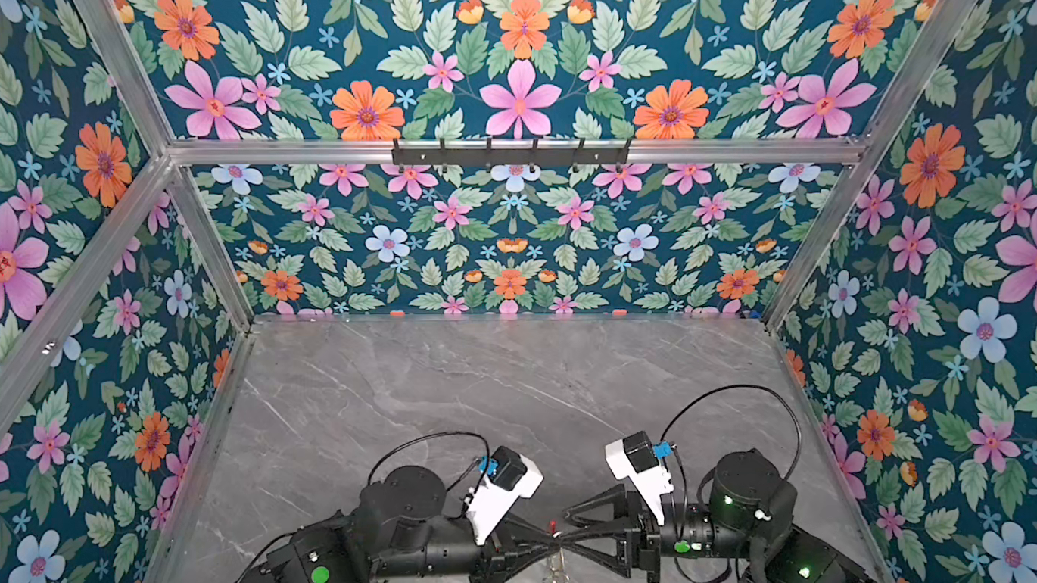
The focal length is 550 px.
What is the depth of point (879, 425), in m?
0.96
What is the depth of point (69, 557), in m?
0.77
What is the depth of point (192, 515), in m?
0.96
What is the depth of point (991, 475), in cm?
75.2
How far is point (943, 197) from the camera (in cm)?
81.8
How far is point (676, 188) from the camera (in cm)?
103.2
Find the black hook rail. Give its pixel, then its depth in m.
(534, 155), 0.933 m
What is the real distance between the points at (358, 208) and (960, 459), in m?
1.06
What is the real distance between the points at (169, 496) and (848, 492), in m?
1.24
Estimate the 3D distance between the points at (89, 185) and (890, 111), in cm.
123.4
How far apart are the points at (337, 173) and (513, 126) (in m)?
0.33
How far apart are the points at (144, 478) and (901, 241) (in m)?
1.31
